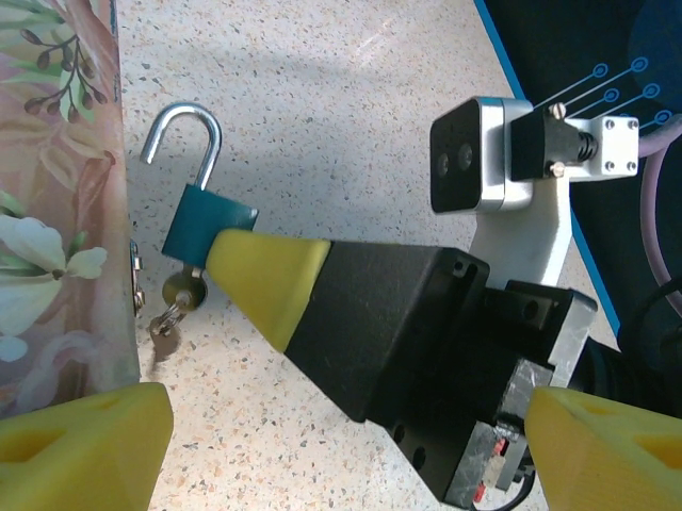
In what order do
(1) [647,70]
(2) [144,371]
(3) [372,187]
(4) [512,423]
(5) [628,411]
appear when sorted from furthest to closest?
1. (1) [647,70]
2. (3) [372,187]
3. (2) [144,371]
4. (4) [512,423]
5. (5) [628,411]

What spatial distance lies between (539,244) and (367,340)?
7.1 cm

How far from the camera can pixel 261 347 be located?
0.713ft

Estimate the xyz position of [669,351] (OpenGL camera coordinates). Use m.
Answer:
(0.114, -0.034, -0.143)

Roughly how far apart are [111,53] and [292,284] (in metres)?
0.087

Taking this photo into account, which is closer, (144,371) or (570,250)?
(144,371)

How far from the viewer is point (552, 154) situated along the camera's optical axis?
0.133m

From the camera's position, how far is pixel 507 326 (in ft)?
0.417

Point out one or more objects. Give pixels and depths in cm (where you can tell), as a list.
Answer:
- counter [352,118]: 32.4 cm
- key [176,299]
- padlock [208,226]: 13.0 cm
- pink flowered tin [53,213]: 9.9 cm

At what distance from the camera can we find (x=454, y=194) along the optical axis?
0.163 metres

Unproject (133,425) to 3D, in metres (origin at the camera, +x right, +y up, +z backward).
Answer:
(-0.040, -0.033, -0.079)

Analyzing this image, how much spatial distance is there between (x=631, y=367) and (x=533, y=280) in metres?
0.054

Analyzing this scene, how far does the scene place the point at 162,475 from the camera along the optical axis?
0.562 ft

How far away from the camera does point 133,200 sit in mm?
198

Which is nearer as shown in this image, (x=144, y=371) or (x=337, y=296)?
(x=337, y=296)

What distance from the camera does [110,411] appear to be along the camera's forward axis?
0.249 ft

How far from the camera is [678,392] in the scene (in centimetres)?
13.5

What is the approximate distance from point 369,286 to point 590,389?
0.087 m
